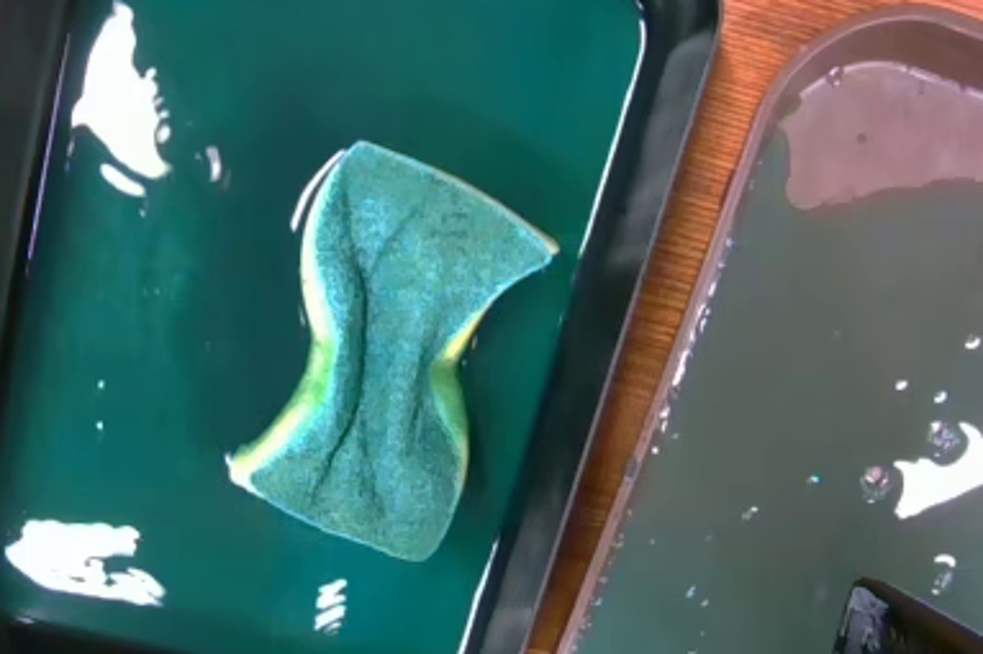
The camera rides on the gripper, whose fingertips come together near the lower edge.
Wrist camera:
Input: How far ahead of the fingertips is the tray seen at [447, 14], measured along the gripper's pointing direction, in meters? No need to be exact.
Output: 0.20 meters
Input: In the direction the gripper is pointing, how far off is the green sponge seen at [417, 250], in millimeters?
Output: 151 millimeters
